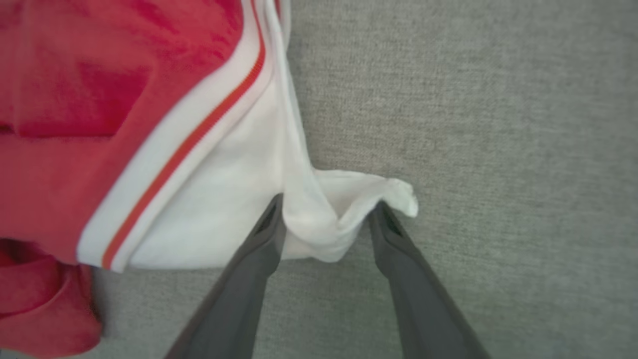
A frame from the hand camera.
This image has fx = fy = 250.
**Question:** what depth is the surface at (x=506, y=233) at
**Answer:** 8.7 centimeters

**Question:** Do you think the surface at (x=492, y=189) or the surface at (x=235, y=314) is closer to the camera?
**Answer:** the surface at (x=235, y=314)

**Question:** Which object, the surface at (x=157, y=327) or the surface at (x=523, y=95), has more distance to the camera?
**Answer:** the surface at (x=157, y=327)

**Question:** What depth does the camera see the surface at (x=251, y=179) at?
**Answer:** 10.3 centimeters

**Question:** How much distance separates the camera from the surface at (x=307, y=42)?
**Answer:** 9.2 centimeters

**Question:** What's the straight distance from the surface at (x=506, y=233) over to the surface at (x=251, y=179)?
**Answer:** 9.9 centimeters

